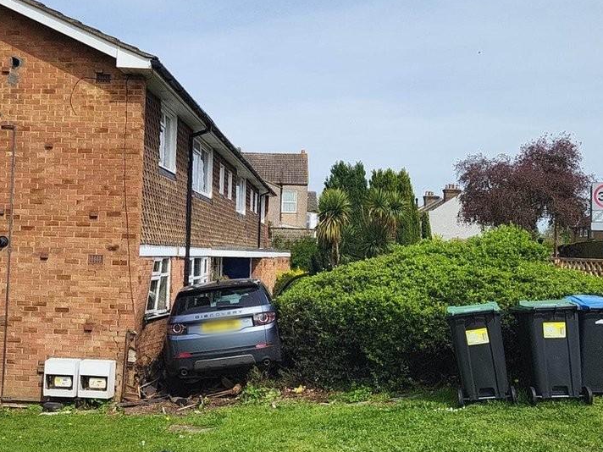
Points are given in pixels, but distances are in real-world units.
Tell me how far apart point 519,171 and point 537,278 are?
84.9 ft

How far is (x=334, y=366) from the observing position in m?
9.86

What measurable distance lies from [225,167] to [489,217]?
1885cm

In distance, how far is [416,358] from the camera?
30.8 feet

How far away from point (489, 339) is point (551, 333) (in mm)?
655

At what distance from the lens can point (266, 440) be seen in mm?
7084

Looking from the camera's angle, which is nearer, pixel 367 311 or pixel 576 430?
pixel 576 430

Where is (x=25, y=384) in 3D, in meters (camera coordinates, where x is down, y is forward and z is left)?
(2.17, 10.01, 3.76)

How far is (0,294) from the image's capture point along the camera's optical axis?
10153 millimetres

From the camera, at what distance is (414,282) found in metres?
9.56

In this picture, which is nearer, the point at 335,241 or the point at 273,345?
the point at 273,345

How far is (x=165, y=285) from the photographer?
1230cm

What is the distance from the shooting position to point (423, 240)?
434 inches

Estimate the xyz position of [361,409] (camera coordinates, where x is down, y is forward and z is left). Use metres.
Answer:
(2.10, 8.53, -0.68)

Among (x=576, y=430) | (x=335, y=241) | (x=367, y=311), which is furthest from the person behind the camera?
(x=335, y=241)

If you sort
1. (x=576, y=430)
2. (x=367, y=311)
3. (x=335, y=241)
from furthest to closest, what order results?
(x=335, y=241) → (x=367, y=311) → (x=576, y=430)

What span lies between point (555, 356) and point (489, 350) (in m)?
0.68

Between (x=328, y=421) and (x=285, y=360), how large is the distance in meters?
2.69

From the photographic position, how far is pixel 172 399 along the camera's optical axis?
998 centimetres

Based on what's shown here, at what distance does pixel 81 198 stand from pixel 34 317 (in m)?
1.77

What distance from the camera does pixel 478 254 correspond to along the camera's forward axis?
1012 cm

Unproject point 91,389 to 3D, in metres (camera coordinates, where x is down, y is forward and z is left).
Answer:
(2.17, 9.74, 2.79)

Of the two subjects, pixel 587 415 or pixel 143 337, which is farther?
pixel 143 337
